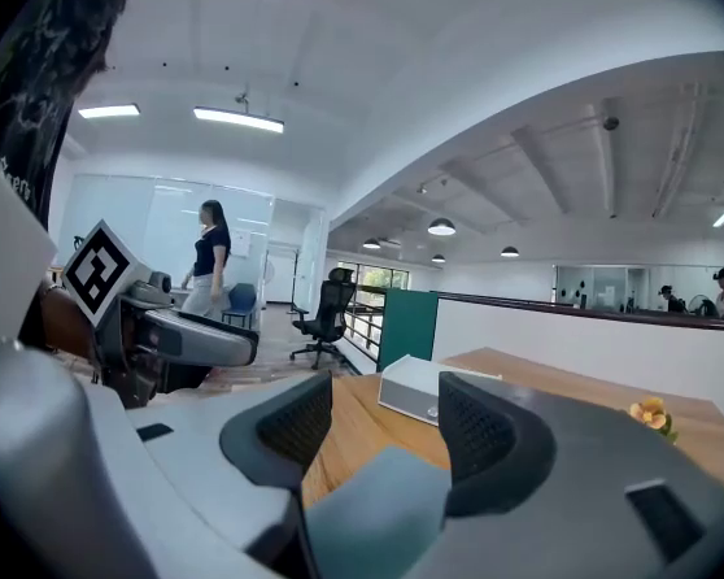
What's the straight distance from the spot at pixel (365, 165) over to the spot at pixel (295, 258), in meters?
3.020 meters
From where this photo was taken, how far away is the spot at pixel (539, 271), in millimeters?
4059 millimeters
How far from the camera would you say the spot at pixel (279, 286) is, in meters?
4.748 meters
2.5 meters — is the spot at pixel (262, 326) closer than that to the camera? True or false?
False
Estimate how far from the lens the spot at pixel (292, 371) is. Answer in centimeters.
206.3 centimeters
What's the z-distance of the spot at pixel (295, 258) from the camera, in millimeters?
4790 millimeters
